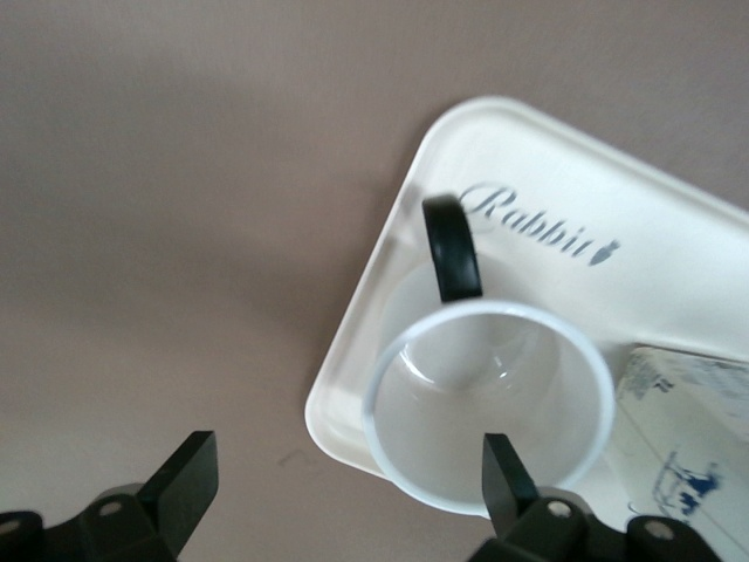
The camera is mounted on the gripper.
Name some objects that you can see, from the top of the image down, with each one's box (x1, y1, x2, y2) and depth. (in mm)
1. white tray: [305, 97, 749, 527]; 231 mm
2. white mug: [363, 196, 614, 516]; 258 mm
3. white printed box: [609, 348, 749, 561]; 205 mm

